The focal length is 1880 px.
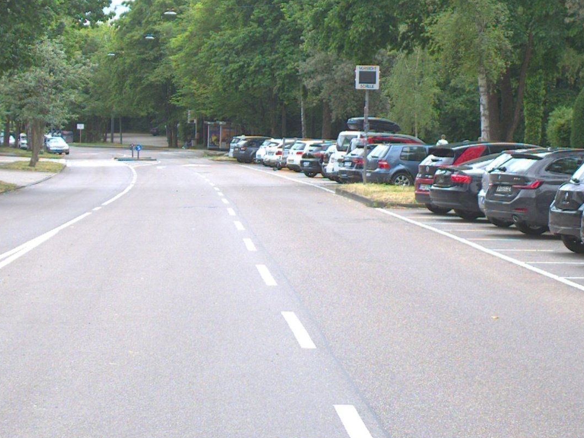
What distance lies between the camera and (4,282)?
1993cm

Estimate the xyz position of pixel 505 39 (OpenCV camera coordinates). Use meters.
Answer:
(5.37, -4.48, 47.23)

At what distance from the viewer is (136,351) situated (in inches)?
543

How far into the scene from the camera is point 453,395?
38.5ft

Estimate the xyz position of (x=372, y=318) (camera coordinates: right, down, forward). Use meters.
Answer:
(0.71, 0.87, 16.53)

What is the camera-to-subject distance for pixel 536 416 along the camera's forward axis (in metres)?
10.8

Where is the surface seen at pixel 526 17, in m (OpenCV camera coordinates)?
(6.94, -5.92, 55.53)

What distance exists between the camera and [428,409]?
11044mm

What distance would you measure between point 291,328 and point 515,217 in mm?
15157

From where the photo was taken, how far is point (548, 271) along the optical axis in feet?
75.0

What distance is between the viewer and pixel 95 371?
12630 mm

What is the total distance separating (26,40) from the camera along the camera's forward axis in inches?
2016

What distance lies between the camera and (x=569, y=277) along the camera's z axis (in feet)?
72.1

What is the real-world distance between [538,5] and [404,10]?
13.3 feet
